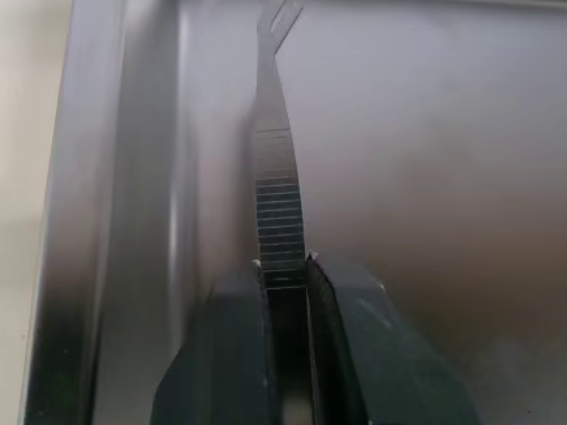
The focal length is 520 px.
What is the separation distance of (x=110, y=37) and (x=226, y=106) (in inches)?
1.47

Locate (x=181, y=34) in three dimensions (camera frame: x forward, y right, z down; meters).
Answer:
(0.141, -0.028, -0.050)

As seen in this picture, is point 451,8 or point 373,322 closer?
point 373,322

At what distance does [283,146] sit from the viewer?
108mm

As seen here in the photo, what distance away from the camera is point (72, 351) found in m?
0.077

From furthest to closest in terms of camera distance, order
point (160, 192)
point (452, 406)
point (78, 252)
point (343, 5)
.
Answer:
point (343, 5)
point (160, 192)
point (78, 252)
point (452, 406)

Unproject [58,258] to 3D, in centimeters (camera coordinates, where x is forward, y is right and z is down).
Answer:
(8.3, -3.8, 0.8)

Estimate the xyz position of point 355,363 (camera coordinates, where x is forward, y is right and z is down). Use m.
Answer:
(0.065, 0.009, 0.019)

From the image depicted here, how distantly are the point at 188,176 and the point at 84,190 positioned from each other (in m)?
0.037

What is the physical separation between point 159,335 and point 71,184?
0.036 metres

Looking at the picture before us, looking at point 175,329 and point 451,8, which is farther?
point 451,8

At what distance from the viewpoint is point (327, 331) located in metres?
0.074

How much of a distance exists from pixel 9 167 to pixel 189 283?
0.203 ft

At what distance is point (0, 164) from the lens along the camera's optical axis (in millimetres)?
131

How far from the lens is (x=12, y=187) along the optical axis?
129 millimetres

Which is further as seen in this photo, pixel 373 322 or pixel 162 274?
pixel 162 274

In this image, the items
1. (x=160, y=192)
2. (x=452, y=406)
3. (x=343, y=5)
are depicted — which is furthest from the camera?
(x=343, y=5)

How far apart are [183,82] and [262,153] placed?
0.144ft

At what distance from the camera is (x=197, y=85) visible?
138 mm

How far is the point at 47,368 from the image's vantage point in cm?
7.4

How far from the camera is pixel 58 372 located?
0.243 ft

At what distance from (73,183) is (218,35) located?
0.239ft

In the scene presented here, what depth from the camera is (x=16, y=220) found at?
4.94 inches
